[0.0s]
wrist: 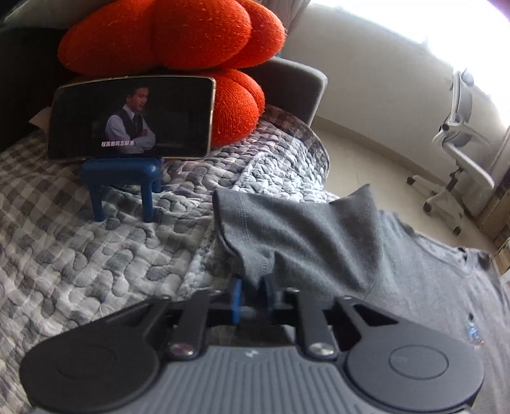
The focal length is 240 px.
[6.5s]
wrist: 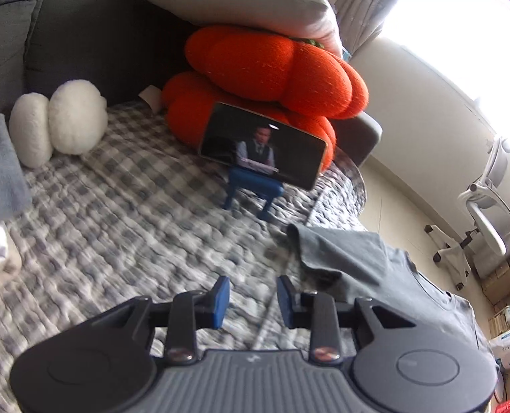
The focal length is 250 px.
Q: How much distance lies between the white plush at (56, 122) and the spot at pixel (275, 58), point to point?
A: 11.8 inches
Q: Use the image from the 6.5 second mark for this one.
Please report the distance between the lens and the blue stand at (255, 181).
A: 11.9 inches
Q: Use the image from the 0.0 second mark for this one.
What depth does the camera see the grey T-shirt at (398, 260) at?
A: 8.4 inches
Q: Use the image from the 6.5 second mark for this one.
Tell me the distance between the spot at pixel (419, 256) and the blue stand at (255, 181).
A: 56.7 inches
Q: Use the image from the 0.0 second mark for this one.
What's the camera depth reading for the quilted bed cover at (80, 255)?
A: 6.2 inches
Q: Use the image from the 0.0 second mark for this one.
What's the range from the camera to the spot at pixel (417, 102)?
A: 52.9 inches
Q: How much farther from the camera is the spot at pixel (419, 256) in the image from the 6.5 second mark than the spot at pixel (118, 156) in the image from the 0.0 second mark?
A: 43.4 inches
